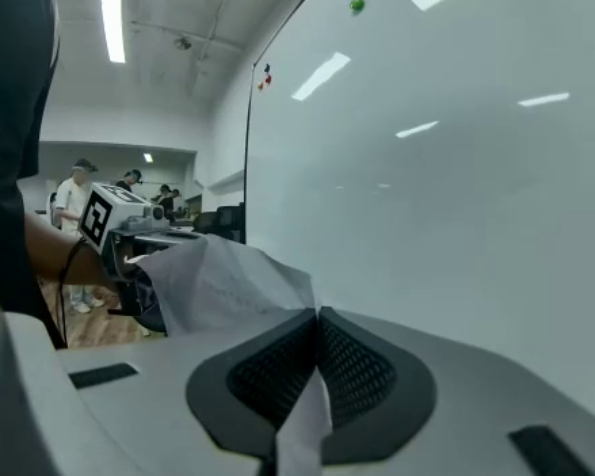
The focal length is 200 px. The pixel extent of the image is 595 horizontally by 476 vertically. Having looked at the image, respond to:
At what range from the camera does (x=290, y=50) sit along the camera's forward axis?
16.15 inches

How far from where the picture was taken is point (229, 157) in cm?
223.0

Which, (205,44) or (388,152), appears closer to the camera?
(388,152)

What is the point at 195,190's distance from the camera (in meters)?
3.920

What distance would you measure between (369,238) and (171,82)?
4082 mm

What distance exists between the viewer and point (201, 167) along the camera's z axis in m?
3.332

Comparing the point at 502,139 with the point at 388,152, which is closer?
the point at 502,139

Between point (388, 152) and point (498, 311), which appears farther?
point (388, 152)

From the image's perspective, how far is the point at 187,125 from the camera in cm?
309.6

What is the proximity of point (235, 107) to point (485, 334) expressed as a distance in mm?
2681

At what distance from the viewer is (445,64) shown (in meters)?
0.136

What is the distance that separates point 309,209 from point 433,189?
0.237m

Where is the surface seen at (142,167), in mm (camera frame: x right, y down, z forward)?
(-3377, -1407, 3775)

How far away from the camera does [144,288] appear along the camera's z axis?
22.1 cm

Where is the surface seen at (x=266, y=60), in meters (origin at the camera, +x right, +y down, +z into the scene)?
(-0.126, -0.609, 0.559)

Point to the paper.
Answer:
(220,280)

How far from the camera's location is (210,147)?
10.423 feet

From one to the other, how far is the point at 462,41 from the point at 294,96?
366 mm
